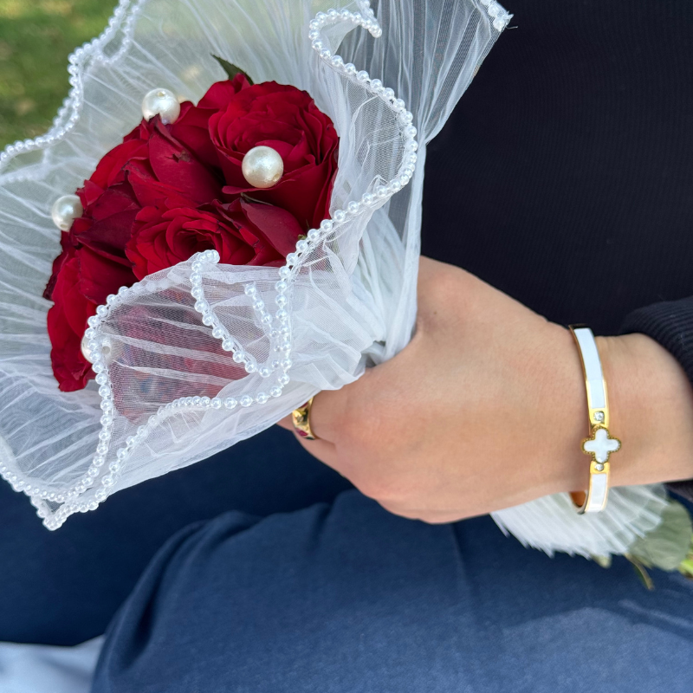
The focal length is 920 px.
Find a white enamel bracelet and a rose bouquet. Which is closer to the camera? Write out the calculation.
White enamel bracelet: pixel (596, 425), depth ≈ 33.6 cm
Rose bouquet: pixel (186, 200), depth ≈ 28.4 cm
Compare the depths: 28.4 < 33.6
Closer: rose bouquet
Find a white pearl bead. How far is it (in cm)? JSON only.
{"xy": [262, 167], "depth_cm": 27.7}
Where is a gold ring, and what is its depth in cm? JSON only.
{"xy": [303, 421], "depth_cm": 36.1}
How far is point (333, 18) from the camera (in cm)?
28.4
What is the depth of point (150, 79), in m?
0.350
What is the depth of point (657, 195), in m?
0.382
